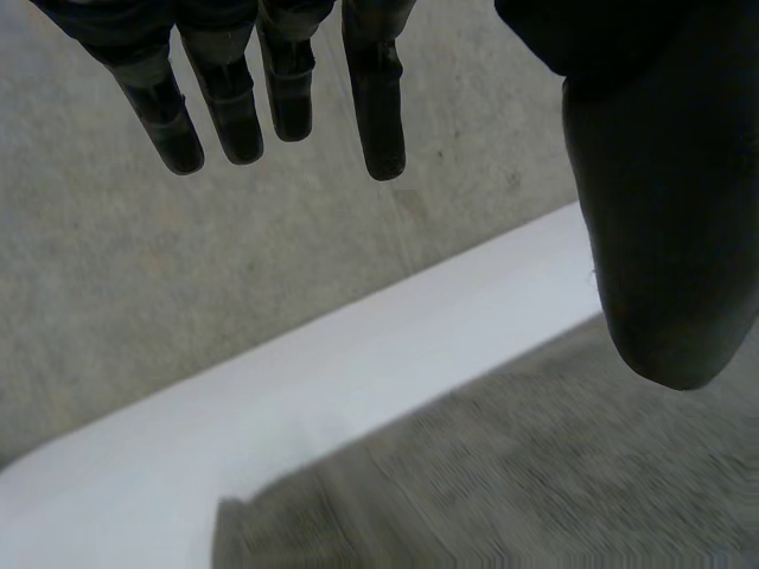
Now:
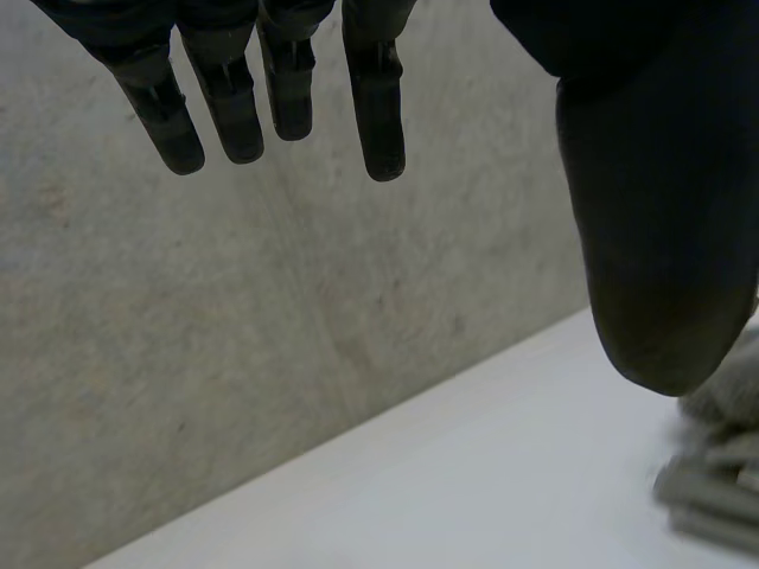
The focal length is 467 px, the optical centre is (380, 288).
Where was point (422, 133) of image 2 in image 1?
out of view
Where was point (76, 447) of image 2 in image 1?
[158, 281]
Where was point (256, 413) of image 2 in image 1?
[319, 258]
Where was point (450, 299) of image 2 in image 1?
[508, 154]
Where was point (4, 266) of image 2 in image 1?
[68, 97]
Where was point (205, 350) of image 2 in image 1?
[270, 194]
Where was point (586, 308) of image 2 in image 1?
hidden
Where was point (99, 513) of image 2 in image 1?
[183, 340]
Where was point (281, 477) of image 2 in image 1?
[346, 316]
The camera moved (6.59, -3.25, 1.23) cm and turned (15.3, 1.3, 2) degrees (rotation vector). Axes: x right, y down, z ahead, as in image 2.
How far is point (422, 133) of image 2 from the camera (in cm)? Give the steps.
In image 1: out of view, so can't triangulate
Depth by eye ~ 74.9 cm
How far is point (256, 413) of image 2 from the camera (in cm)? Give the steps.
In image 1: (319, 258)
Lens distortion: small
With the camera's turn undone = (319, 258) rotated by (-15.3, -1.3, -2) degrees = (308, 387)
Shift in x = 308 - 256 = 52 px
Pixels from centre = 308 - 380 = -72 px
Depth = (focal length * move right - pixels from centre * move ahead) / shift = (467 * 6.59 - (-72) * 1.23) / 52 = (3077.53 - (-88.56)) / 52 = 3166.09 / 52 = 60.9 cm
